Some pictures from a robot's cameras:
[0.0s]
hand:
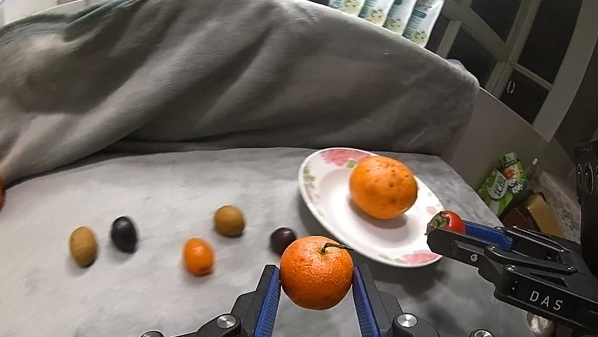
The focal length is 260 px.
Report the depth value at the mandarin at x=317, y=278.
The scene depth at the mandarin at x=317, y=278 is 109 millimetres.

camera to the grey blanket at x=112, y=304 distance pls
The grey blanket at x=112, y=304 sits 128 millimetres from the camera.

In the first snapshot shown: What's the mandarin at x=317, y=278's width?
The mandarin at x=317, y=278 measures 34 millimetres across.

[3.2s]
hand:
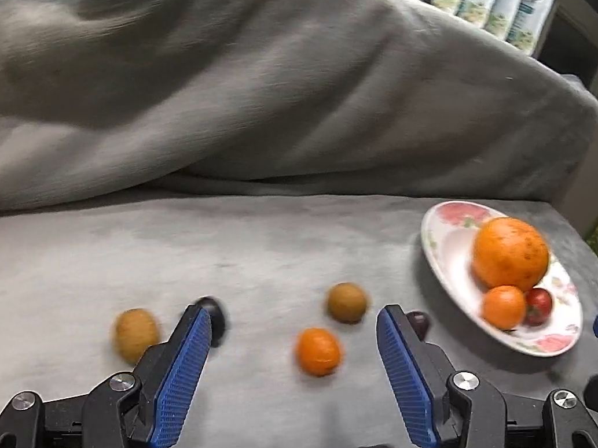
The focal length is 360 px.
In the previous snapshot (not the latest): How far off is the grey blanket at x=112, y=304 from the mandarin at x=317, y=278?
The grey blanket at x=112, y=304 lies at a distance from the mandarin at x=317, y=278 of about 149 millimetres.

